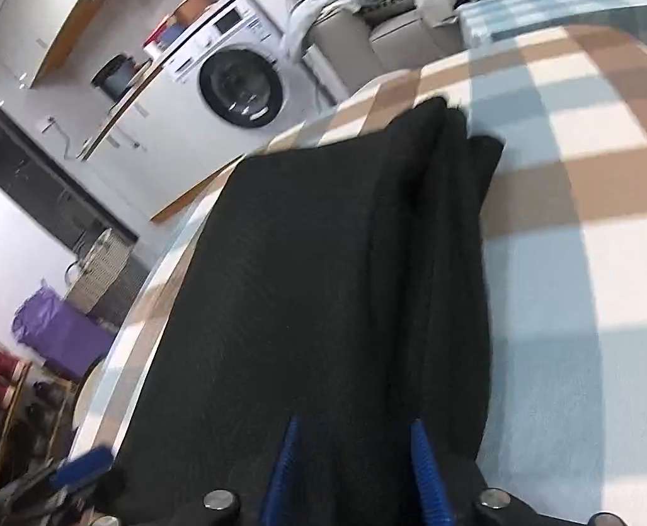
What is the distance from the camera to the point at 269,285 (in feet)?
0.793

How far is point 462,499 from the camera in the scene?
7.1 cm

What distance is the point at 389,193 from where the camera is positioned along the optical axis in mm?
211

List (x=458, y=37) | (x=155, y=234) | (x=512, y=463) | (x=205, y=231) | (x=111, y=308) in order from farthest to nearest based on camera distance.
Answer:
(x=155, y=234), (x=111, y=308), (x=458, y=37), (x=205, y=231), (x=512, y=463)

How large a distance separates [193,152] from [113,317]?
1.249 m

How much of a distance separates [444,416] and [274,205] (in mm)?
228

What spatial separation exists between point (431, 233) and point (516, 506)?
0.146 metres

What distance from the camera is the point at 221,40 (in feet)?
5.611

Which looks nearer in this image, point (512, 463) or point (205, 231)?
point (512, 463)

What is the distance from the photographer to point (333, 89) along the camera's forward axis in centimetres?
173.4

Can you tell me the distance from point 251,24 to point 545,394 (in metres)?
2.010

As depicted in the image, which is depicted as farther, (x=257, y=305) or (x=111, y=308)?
(x=111, y=308)

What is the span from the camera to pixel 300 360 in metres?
0.187

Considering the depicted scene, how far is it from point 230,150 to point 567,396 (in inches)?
93.42

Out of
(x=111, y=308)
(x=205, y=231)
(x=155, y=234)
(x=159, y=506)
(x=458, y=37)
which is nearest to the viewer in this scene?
(x=159, y=506)

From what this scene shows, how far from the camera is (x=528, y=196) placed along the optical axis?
20.2 cm

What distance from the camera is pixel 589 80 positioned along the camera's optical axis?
24.4 centimetres

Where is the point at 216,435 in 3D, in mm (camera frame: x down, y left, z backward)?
(92, 60, -190)

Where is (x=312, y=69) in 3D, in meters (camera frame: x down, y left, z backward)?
(-0.937, 0.064, -1.692)

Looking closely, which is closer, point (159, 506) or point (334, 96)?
point (159, 506)

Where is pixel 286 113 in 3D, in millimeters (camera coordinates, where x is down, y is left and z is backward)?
(-810, 205, -1958)

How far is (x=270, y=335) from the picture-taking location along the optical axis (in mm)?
213

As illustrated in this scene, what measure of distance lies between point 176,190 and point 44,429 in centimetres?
186.8
